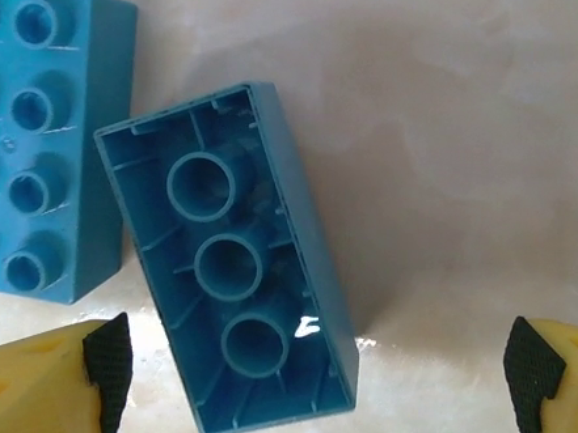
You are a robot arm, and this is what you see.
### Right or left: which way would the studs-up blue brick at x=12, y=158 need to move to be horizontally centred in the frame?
Right.

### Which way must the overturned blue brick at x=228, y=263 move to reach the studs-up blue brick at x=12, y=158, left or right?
Left.

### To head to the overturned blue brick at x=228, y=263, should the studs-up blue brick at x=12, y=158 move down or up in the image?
Down.

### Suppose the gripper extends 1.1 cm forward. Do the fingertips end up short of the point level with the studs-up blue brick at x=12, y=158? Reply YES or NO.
YES.

